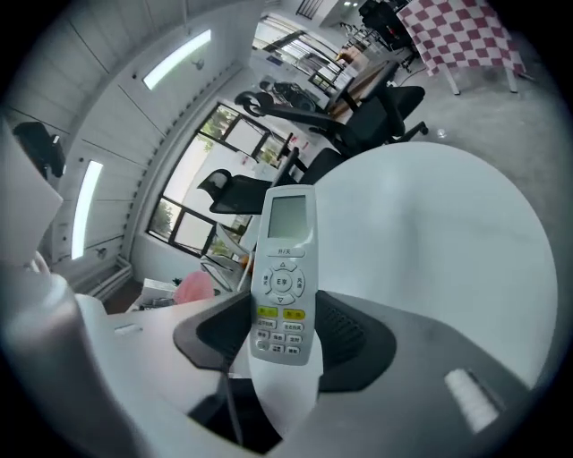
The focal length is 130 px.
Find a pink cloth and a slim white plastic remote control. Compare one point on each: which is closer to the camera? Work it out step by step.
Pink cloth: at (195, 286), depth ≈ 12.5 cm
Slim white plastic remote control: at (285, 275), depth ≈ 9.0 cm
Compare the depths: 9.0 < 12.5
Closer: slim white plastic remote control
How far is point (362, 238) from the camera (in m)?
0.16
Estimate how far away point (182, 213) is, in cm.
261.7
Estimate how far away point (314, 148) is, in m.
2.53
